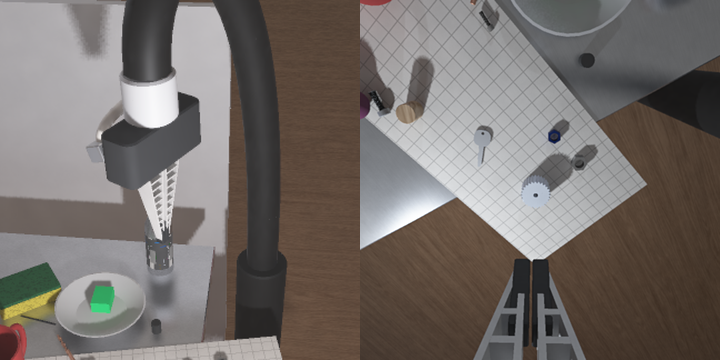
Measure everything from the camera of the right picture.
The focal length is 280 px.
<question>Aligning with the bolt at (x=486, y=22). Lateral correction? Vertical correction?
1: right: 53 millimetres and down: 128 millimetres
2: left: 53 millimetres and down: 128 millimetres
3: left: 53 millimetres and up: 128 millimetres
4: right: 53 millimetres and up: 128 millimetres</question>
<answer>3: left: 53 millimetres and up: 128 millimetres</answer>
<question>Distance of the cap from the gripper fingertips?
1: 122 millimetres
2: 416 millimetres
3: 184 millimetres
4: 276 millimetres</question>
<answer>4: 276 millimetres</answer>
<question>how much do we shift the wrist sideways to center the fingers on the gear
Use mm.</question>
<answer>right: 4 millimetres</answer>
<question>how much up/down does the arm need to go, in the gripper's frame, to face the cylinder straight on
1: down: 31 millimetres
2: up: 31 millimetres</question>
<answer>2: up: 31 millimetres</answer>
